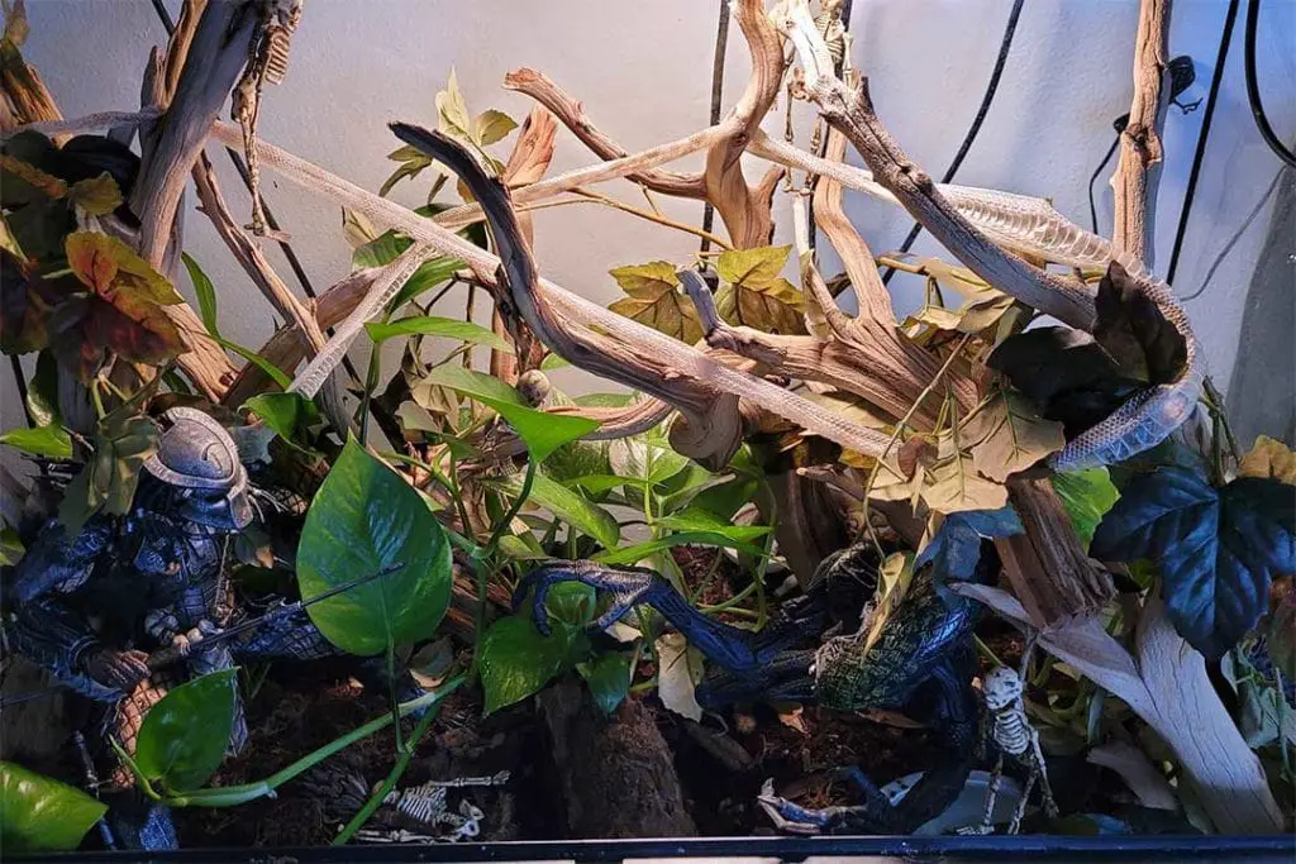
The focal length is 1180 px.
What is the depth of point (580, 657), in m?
0.498
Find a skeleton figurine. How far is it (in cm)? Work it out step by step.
Pixel: (1014, 746)
Edges: (1006, 666), (1016, 831)
Span in the image = sqrt((1016 - 1006)^2 + (831 - 666)^2) = 165 px
Real span: about 6.4 cm
Depth = focal length * real span / span in the image = 1180 * 6.4 / 165 = 45.8 cm
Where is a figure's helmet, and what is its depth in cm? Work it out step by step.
Pixel: (201, 471)
Edges: (167, 411), (236, 530)
Span in the image = sqrt((236 - 167)^2 + (530 - 411)^2) = 138 px
Real span: about 5.1 cm
Depth = focal length * real span / span in the image = 1180 * 5.1 / 138 = 43.6 cm
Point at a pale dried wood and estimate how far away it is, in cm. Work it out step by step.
Pixel: (1165, 705)
Edges: (959, 583), (1283, 816)
Span in the image = sqrt((1283 - 959)^2 + (816 - 583)^2) = 399 px
Real span: about 15.4 cm
Depth = focal length * real span / span in the image = 1180 * 15.4 / 399 = 45.5 cm
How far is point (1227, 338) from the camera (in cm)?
61.0
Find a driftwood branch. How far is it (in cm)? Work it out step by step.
Pixel: (580, 342)
Edges: (392, 127), (727, 462)
Span in the image = sqrt((727 - 392)^2 + (462 - 127)^2) = 474 px
Real span: about 17.3 cm
Depth = focal length * real span / span in the image = 1180 * 17.3 / 474 = 43.1 cm
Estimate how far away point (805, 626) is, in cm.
50.1
